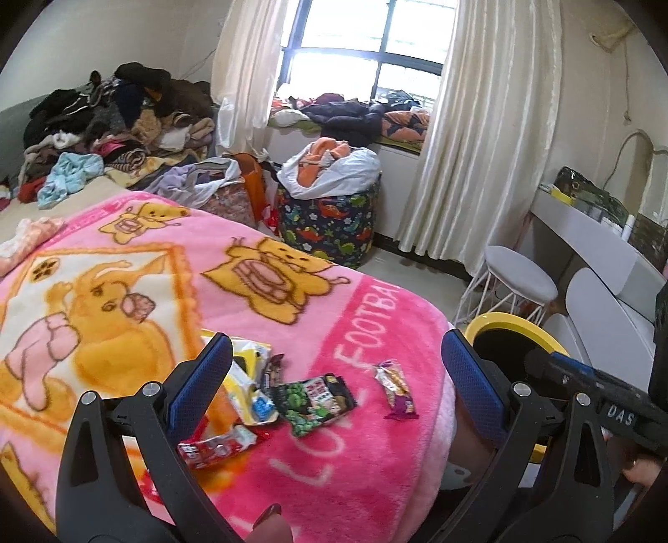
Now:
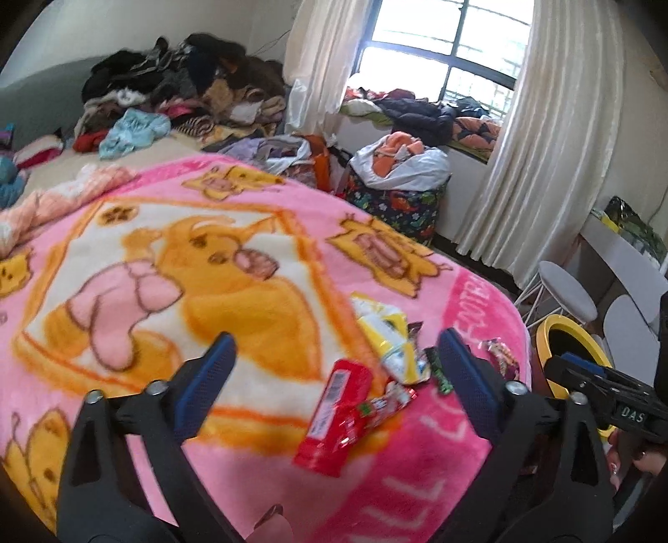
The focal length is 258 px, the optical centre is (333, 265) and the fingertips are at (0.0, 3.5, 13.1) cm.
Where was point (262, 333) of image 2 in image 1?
[127, 376]
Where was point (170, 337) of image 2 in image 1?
[67, 382]
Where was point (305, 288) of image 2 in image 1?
[171, 328]
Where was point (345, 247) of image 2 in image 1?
[218, 279]
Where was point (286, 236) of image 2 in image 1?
[168, 274]
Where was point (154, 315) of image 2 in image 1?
[59, 363]
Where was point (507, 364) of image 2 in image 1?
[394, 395]
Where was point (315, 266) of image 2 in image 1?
[186, 303]
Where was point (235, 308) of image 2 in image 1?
[111, 354]
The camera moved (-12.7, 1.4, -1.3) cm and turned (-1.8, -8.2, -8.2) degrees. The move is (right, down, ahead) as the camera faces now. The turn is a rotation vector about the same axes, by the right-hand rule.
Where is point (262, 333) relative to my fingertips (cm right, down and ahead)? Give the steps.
Same point in image 1: (127, 376)
Lens distortion: too large to triangulate
Depth ≈ 22.4 cm
Right of the camera ≈ -6.5 cm
Down from the camera ≈ 6.2 cm
Offset = (right, down, depth) - fingertips = (-6.5, 6.2, 22.4) - (0.0, 3.5, 13.1) = (-6.5, 2.7, 9.3) cm
Between the fingers? no
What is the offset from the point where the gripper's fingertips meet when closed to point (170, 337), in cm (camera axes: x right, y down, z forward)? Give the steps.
Same point in image 1: (67, 382)
Lens distortion: too large to triangulate
Depth ≈ 19.1 cm
Right of the camera ≈ -14.7 cm
Down from the camera ≈ 6.5 cm
Offset = (right, down, depth) - fingertips = (-14.7, 6.5, 19.1) - (0.0, 3.5, 13.1) = (-14.7, 3.0, 6.0) cm
Between the fingers? no
